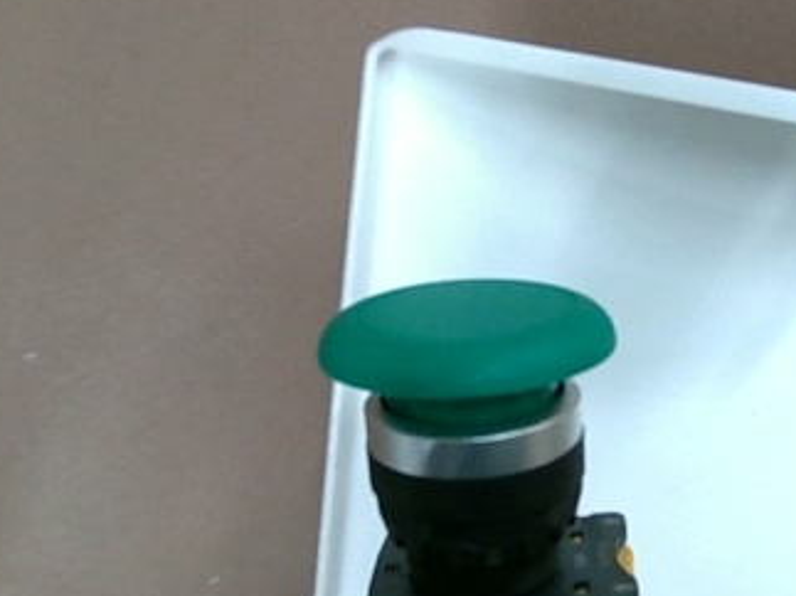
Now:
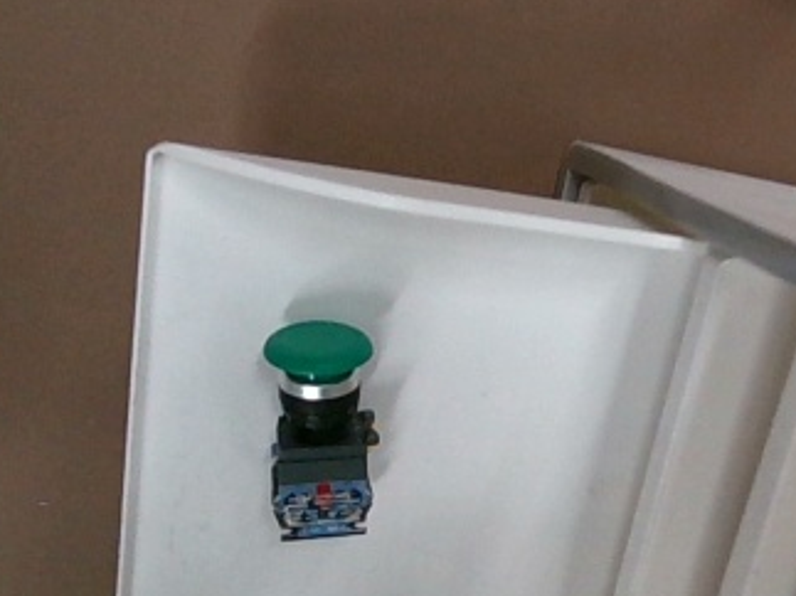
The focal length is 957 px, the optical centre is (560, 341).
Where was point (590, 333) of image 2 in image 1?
out of view
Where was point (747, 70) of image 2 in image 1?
out of view
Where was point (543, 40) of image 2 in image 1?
out of view
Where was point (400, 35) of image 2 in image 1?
out of view
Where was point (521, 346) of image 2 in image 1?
out of view
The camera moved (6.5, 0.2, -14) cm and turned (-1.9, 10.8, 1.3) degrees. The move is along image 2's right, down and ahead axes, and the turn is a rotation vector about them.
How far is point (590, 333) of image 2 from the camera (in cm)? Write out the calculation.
Match in image 1: out of view, so can't triangulate
Depth ≈ 40.2 cm
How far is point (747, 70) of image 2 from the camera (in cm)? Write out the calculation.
Match in image 1: out of view, so can't triangulate
Depth ≈ 46.2 cm
